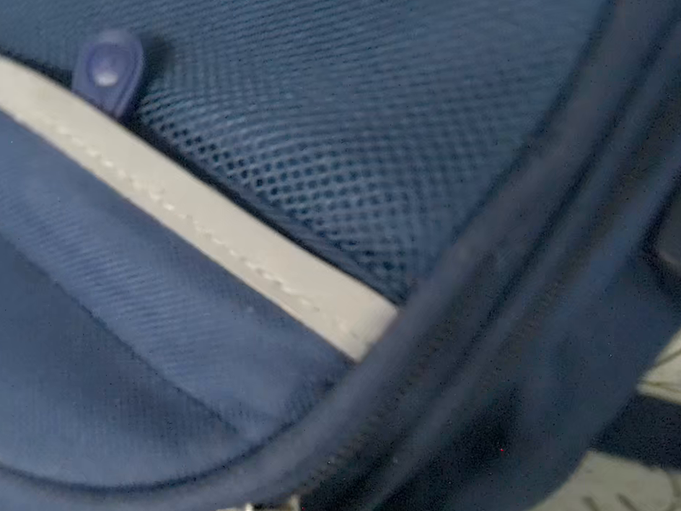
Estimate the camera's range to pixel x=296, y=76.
From where the picture was taken, pixel x=296, y=76 is about 82 millimeters away.
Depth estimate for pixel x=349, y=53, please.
In this image, the depth of pixel x=349, y=53 is roughly 83 millimeters.
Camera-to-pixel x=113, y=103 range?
In camera coordinates, pixel x=113, y=103 has a depth of 78 millimeters.
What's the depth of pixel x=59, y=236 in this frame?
The scene depth at pixel x=59, y=236 is 80 millimeters.
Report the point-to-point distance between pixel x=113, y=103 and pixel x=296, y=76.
As the crow flies, pixel x=113, y=103 to pixel x=296, y=76 is 32 millimeters.
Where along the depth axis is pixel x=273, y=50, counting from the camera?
Relative to the camera, pixel x=273, y=50 sits at a depth of 83 millimeters.
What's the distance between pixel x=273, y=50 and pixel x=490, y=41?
The distance separating pixel x=273, y=50 and pixel x=490, y=41 is roughly 35 millimeters.
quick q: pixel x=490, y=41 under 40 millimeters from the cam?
no
